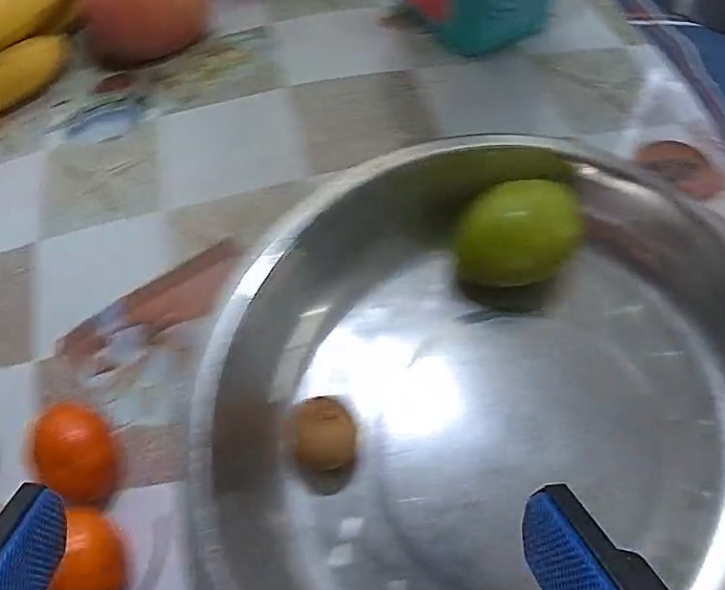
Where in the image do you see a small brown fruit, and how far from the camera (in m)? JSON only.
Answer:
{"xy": [322, 432], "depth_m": 0.186}

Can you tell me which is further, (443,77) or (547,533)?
(443,77)

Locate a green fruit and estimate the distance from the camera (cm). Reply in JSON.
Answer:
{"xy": [518, 232], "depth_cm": 20.7}

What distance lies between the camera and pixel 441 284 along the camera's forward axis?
0.23 meters

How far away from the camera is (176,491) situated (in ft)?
0.65

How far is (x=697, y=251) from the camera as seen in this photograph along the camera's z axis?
0.685ft

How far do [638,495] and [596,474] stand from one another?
0.063 ft

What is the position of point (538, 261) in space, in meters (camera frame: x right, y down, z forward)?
(0.065, -0.013, 0.209)

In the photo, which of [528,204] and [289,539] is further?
[528,204]

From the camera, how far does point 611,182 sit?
0.22 m

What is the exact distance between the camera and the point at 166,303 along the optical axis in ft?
0.76

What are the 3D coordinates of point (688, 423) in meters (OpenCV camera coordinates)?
(0.129, 0.048, 0.201)

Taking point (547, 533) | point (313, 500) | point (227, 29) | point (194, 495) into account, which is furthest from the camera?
point (227, 29)

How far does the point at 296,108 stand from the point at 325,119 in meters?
0.02

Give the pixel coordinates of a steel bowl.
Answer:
[723, 588]

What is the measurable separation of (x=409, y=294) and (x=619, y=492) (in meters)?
0.11

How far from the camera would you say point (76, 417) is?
184 millimetres

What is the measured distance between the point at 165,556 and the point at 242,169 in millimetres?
169

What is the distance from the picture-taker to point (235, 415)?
0.624ft

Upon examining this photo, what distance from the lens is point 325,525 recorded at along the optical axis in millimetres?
191
